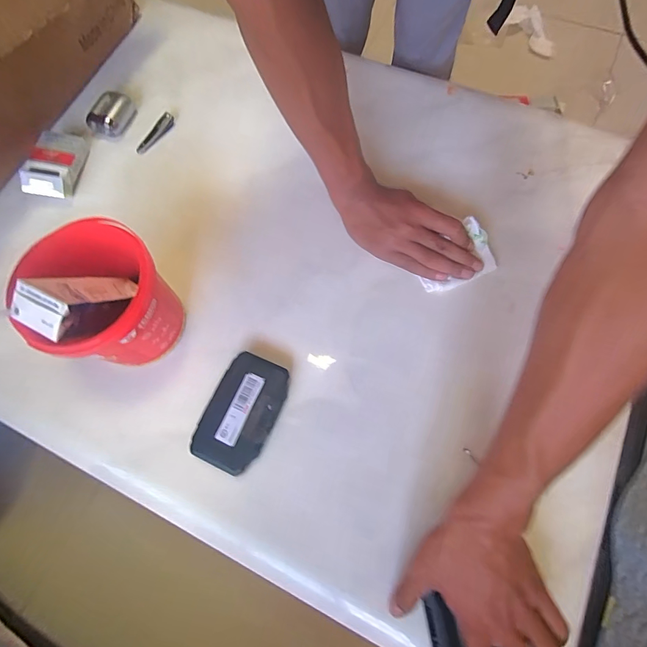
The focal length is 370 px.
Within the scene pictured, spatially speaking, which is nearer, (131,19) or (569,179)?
(569,179)

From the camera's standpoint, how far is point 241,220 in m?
0.503

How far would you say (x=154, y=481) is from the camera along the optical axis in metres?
0.390

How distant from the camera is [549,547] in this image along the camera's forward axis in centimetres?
38.2

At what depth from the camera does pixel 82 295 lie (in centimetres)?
38.0

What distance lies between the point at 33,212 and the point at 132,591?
0.763m

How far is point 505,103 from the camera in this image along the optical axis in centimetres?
55.4

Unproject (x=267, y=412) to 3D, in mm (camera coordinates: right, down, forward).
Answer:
(-62, 98, 408)

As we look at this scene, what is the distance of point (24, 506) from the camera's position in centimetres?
83.8

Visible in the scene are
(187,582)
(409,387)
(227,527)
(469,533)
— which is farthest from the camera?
(187,582)

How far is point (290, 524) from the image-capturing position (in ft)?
1.254

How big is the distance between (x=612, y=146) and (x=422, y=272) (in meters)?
0.328

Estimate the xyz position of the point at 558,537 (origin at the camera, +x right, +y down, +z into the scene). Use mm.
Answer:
(243, 221, 381)

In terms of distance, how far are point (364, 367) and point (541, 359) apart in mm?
215

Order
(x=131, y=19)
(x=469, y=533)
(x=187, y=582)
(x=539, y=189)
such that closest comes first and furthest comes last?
1. (x=469, y=533)
2. (x=539, y=189)
3. (x=131, y=19)
4. (x=187, y=582)

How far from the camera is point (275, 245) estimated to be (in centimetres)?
48.4

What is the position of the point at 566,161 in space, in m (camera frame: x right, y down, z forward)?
(0.335, -0.223, 0.509)

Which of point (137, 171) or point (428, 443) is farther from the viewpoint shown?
point (137, 171)

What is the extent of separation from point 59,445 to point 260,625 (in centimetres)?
65.1

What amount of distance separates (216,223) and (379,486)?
1.280 feet

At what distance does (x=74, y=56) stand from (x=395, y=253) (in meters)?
0.568

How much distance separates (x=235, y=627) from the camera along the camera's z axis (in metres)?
0.775

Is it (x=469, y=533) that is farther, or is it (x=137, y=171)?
(x=137, y=171)
